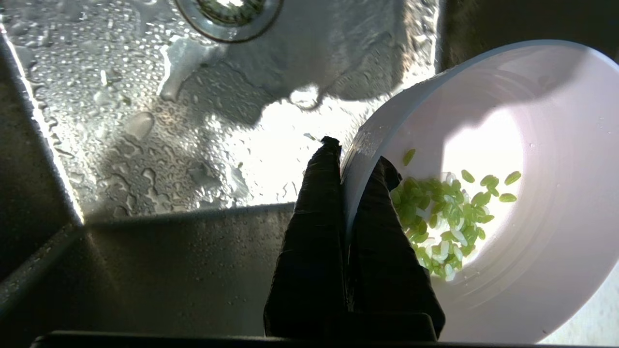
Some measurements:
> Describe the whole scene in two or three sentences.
A black gripper holds the rim of a white, round container with small green pieces inside it, over a wet metal sink. Water droplets cover the sink's bottom, and part of a round drain is visible at the top. Bright light reflects off the metal and falls into the container.
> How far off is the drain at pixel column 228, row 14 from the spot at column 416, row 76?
approx 0.221 m
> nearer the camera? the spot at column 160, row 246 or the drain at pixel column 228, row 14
The drain at pixel column 228, row 14 is closer.
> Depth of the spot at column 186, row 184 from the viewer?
The camera is 0.399 m from the spot at column 186, row 184.
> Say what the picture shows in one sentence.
A dark gripper is gripping the edge of a white container holding small green bits above a wet metal sink.
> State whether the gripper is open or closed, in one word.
Closed
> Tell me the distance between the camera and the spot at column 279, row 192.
Estimated at 0.415 m.
